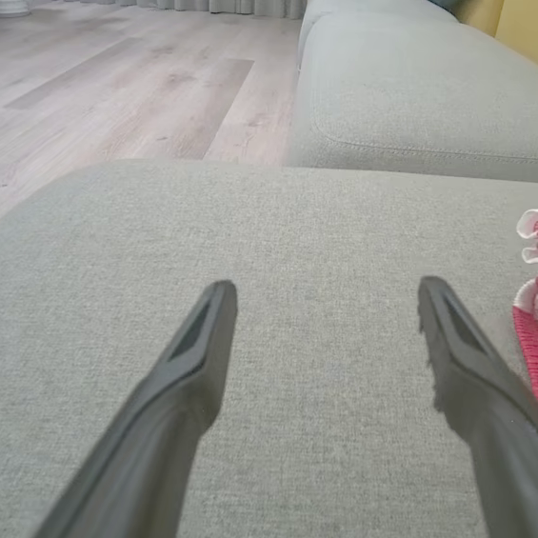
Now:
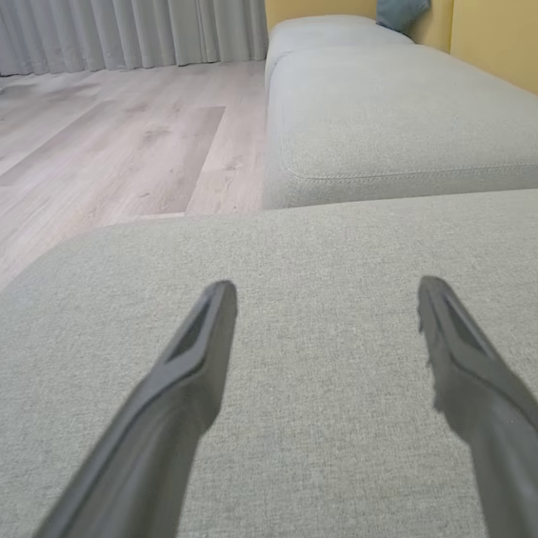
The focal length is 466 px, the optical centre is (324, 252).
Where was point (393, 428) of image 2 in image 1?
[424, 412]
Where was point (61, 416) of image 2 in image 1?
[66, 347]
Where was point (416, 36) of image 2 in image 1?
[462, 15]
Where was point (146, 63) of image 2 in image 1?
[178, 5]
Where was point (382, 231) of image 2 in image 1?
[420, 205]
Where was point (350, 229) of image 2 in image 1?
[387, 198]
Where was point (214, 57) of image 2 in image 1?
[248, 9]
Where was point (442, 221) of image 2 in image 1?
[484, 204]
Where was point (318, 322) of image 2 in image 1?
[349, 288]
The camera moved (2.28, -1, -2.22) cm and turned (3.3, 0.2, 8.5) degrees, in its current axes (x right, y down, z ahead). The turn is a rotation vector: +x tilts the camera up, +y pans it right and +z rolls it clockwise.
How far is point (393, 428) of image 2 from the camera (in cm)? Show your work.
Same point in image 1: (424, 412)
Lens distortion: small
Without the rotation = (424, 412) rotated by (-3.3, -0.2, -8.5) degrees = (449, 425)
Parallax in x = 449 − 393 = 56 px
Pixels from centre = 449 − 324 = 125 px
Depth = (focal length × move right − pixels from centre × move ahead) / parallax = (466 × 2.28 − 125 × (-2.22)) / 56 = (1062.48 − (-277.5)) / 56 = 1339.98 / 56 = 23.9 cm
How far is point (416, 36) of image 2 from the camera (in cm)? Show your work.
Same point in image 1: (462, 15)
Lens distortion: small
Without the rotation = (462, 15) rotated by (-3.3, -0.2, -8.5) degrees = (423, 31)
Parallax in x = 423 − 416 = 7 px, too small to triangulate
Depth ≈ 185.0 cm
